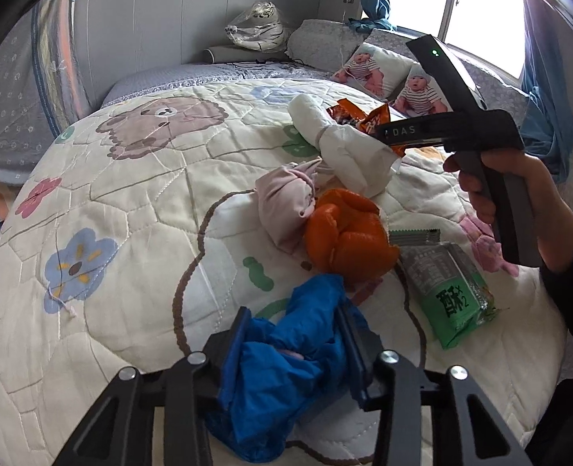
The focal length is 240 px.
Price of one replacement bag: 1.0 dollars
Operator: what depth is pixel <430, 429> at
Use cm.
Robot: Around 7.5cm
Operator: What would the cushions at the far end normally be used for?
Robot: They are normally used for resting your head or leaning against.
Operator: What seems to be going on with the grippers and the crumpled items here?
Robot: Crumpled bags and wrappers seem to be getting picked up with grippers.
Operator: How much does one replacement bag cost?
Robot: 1.0 dollars
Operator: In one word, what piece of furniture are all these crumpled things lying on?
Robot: Bed
